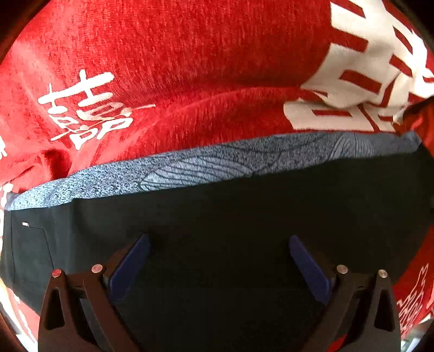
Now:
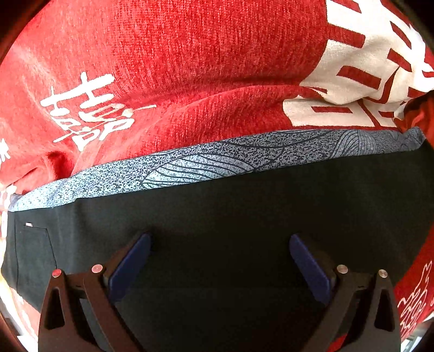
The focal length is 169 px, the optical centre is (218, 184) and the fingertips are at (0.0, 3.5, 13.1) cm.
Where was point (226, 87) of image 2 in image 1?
[227, 88]
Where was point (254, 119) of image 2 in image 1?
[254, 122]
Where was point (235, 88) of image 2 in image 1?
[236, 89]
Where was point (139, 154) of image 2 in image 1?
[137, 155]
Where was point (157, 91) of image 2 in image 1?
[157, 91]
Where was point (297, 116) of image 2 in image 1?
[297, 119]
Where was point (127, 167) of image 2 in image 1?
[125, 168]
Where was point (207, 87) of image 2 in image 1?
[208, 88]
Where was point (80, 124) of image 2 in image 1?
[78, 122]
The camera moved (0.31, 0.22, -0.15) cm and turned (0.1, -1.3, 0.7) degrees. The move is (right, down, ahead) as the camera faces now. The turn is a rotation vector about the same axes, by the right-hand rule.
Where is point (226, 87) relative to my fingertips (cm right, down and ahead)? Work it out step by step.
Match in image 1: (227, 88)
Lens distortion: too large to triangulate
Depth by eye ≈ 14.2 cm
Right of the camera ≈ 0.8 cm
Down from the camera ≈ -9.3 cm
Offset = (right, down, depth) - fingertips = (0.8, -9.3, 14.2) - (0.0, 3.5, 13.1) = (0.8, -12.8, 1.1) cm
If I closed now, would that point be between the fingertips? no
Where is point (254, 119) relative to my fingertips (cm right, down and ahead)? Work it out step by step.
Match in image 1: (254, 122)
Lens distortion: small
Corrected for the turn = (254, 122) rotated by (-0.1, 1.3, -0.7) degrees = (257, 122)
Parallax in x = 257 - 254 = 3 px, too small to triangulate
Depth by eye ≈ 13.9 cm
Right of the camera ≈ 3.2 cm
Down from the camera ≈ -5.8 cm
Offset = (right, down, depth) - fingertips = (3.2, -5.8, 13.9) - (0.0, 3.5, 13.1) = (3.2, -9.3, 0.8) cm
If I closed now, would that point be between the fingertips? no
